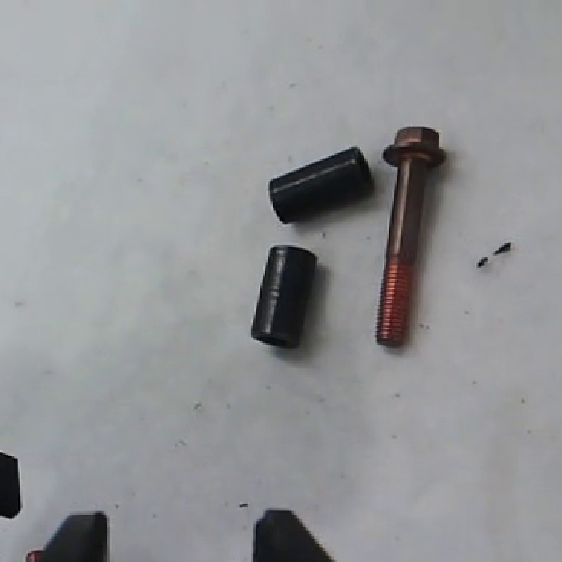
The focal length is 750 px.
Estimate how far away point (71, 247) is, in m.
0.342
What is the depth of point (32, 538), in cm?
31.3
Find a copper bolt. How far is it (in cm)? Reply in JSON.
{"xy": [415, 152], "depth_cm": 24.8}
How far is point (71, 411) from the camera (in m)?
0.318
